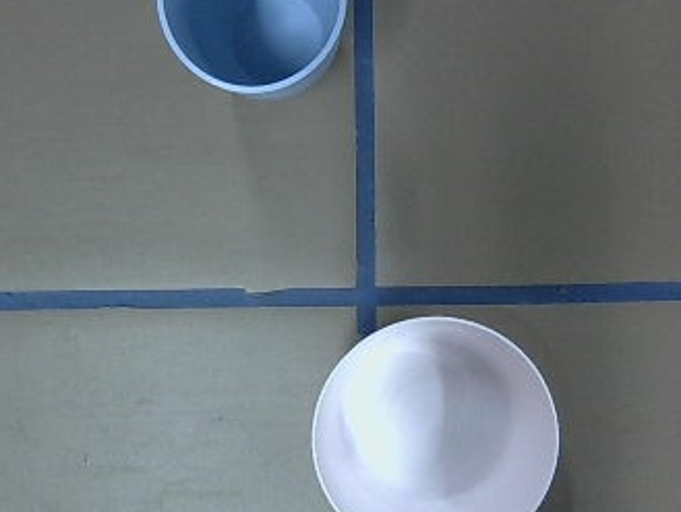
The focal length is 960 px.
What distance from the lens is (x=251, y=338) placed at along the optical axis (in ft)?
1.648

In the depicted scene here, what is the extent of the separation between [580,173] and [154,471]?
0.893 ft

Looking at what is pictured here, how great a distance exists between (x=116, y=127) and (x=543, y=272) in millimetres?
233

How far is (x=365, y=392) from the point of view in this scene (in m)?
0.499

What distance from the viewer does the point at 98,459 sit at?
50.7 cm

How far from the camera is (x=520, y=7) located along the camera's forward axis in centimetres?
49.0

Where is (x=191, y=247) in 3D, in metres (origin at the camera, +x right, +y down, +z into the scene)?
(-0.078, -0.004, 0.501)

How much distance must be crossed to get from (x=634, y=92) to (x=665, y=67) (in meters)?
0.020

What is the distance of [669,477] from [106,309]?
12.13 inches

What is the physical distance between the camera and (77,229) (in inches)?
19.74

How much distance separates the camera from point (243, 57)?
494 mm

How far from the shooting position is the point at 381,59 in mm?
494

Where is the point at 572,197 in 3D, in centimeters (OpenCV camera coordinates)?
(11.9, -3.0, 49.4)

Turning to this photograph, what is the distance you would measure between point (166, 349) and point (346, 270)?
10.4 centimetres

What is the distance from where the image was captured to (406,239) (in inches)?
19.58

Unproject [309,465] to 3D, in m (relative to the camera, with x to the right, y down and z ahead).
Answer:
(-0.016, 0.111, 0.505)

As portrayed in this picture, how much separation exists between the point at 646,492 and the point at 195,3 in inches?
13.22

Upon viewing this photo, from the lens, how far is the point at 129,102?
49.8cm
